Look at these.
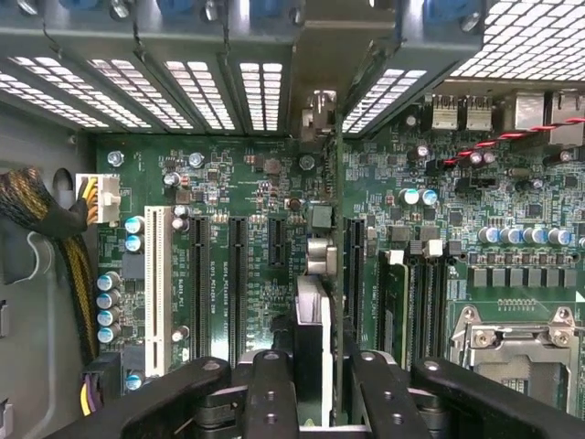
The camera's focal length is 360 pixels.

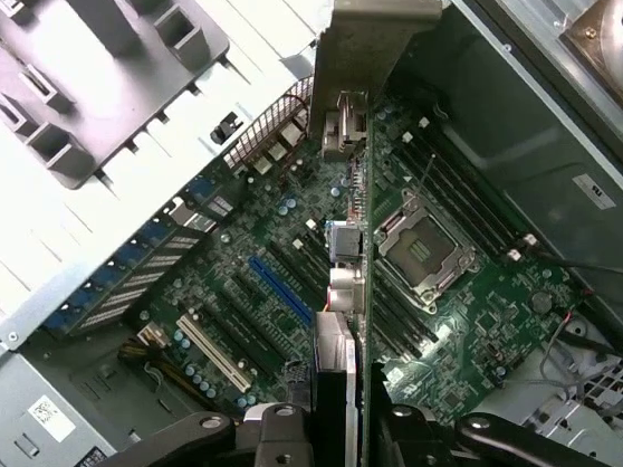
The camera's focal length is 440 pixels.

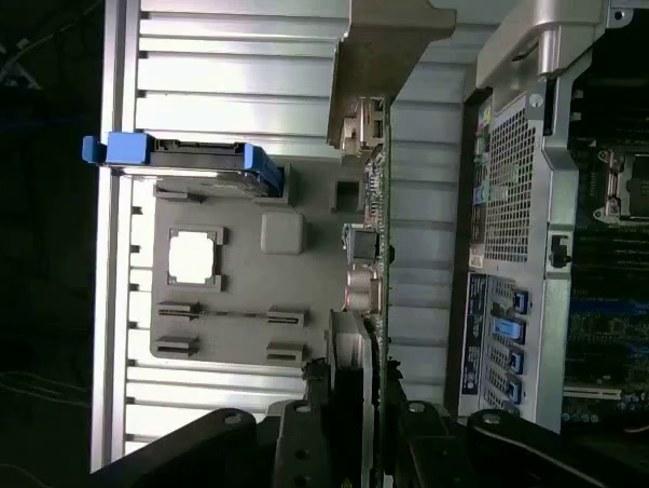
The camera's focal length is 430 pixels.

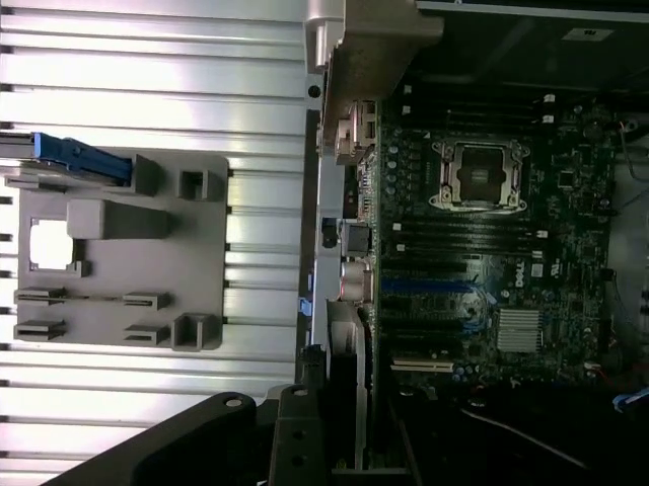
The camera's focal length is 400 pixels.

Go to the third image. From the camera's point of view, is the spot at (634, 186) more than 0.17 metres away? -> Yes.
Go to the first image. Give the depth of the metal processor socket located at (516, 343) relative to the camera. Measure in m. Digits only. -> 0.198
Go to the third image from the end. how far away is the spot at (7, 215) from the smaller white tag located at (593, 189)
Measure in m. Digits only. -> 0.490
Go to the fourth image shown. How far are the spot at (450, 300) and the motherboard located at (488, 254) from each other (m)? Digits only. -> 0.061
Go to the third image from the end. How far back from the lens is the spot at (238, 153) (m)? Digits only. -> 0.343
